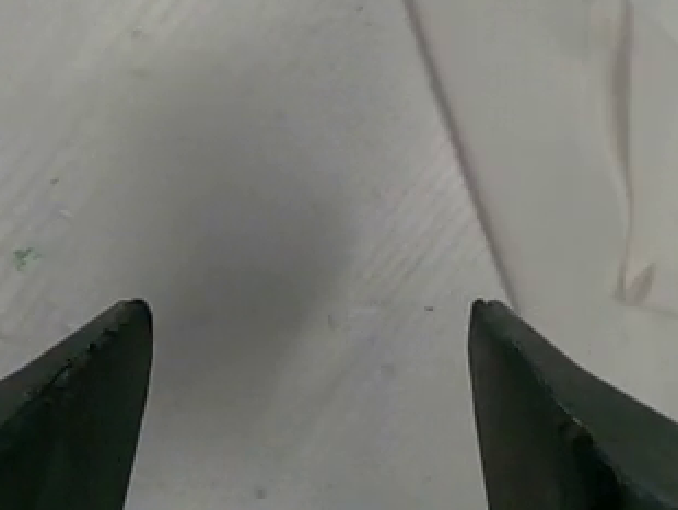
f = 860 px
Question: What's the distance from my viewpoint to point column 191, row 270 (mm)? Format: JSON
Answer: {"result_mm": 190}

Question: Give me the range from the camera to point column 62, row 296. Answer in mm. Format: JSON
Answer: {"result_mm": 187}

Question: From where this photo was taken, how far away is point column 213, row 504 (mm)? Format: JSON
Answer: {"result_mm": 201}

Question: distance camera point column 620, row 502
Answer in mm. Format: JSON
Answer: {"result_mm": 73}

Question: Please tell me the depth of point column 637, row 480 as seen from the camera. Answer in mm. Format: JSON
Answer: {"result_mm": 77}

